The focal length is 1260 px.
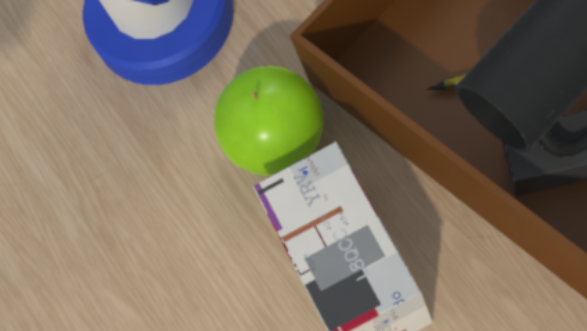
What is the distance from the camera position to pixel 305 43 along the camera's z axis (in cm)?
90.6

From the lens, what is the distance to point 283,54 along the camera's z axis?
993 mm

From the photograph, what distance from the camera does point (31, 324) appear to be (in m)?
0.946

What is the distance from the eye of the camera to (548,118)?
829 millimetres

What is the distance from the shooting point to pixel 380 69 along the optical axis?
967 millimetres

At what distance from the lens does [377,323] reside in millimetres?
832

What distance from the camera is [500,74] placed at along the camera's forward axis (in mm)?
823
